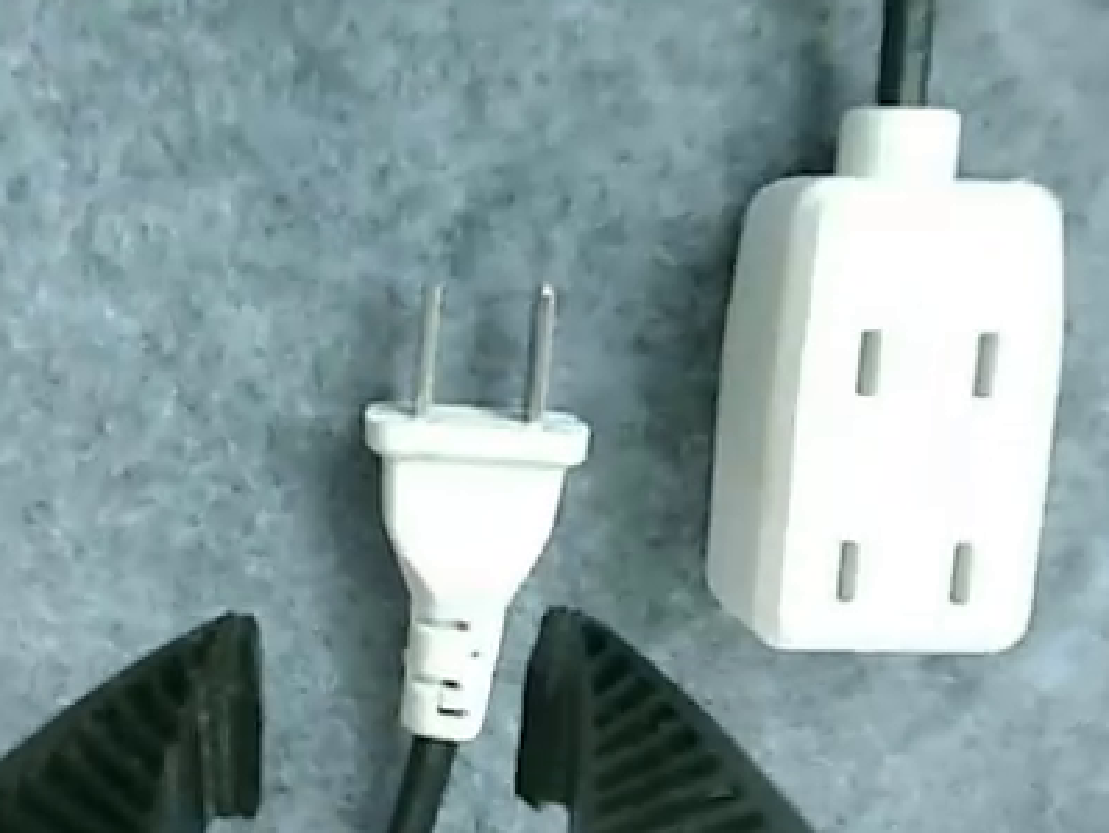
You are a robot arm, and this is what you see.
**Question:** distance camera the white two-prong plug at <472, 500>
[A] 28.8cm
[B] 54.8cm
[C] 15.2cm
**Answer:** C

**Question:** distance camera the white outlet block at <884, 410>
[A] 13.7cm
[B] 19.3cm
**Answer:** A

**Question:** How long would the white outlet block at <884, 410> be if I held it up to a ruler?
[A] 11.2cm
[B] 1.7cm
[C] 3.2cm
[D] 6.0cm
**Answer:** D

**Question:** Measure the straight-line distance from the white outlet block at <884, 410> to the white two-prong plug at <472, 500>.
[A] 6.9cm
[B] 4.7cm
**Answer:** B

